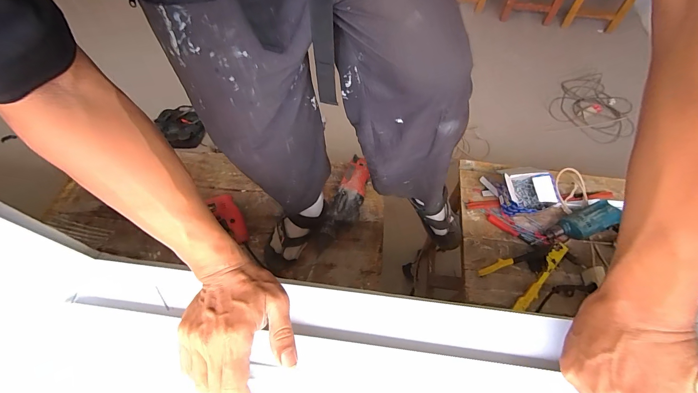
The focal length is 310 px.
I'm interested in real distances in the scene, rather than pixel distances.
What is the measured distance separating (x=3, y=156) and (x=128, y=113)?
1.10 metres

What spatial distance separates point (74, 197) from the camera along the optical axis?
104.4 centimetres

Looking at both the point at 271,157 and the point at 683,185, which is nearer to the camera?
the point at 683,185

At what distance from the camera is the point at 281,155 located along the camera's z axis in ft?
2.06

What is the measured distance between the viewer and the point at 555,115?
2108 mm

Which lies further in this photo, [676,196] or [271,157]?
[271,157]

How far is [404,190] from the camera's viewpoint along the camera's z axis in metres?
0.69

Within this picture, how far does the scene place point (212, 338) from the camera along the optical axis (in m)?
0.29

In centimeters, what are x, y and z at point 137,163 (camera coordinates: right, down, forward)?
(-19.4, -3.0, 28.2)

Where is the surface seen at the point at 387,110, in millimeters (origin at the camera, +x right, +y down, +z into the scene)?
(62, -140, 499)

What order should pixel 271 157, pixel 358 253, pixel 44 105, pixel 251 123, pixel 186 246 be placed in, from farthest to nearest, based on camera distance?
pixel 358 253, pixel 271 157, pixel 251 123, pixel 186 246, pixel 44 105

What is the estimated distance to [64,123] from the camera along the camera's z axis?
0.25 metres

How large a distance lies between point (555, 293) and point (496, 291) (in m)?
0.14

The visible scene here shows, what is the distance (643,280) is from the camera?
226 millimetres

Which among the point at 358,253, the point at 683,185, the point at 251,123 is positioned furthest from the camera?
the point at 358,253

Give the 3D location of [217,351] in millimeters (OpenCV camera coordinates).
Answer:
(-122, 143, 285)

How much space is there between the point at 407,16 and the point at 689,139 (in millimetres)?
283

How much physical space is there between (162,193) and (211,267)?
90 mm

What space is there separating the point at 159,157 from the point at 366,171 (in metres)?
0.73

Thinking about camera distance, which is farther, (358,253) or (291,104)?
(358,253)

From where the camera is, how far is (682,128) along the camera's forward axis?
169 mm

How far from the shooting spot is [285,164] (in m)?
0.66

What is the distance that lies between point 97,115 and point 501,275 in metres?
0.91
